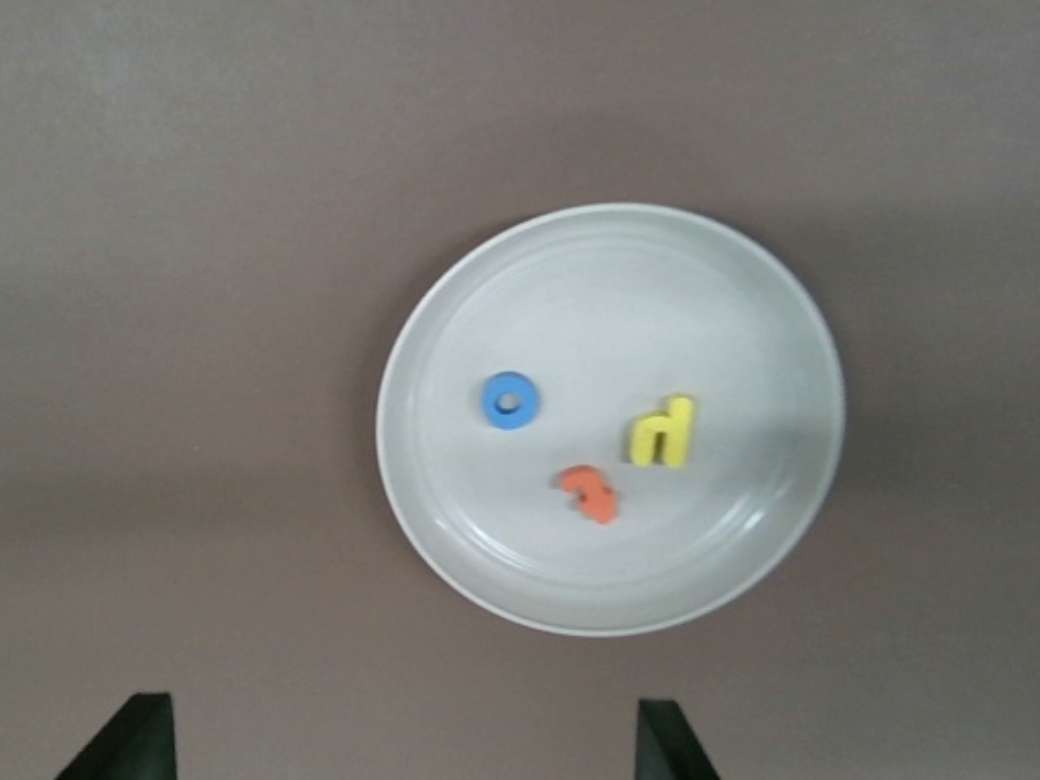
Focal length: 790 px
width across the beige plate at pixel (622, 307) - 19.8 cm.
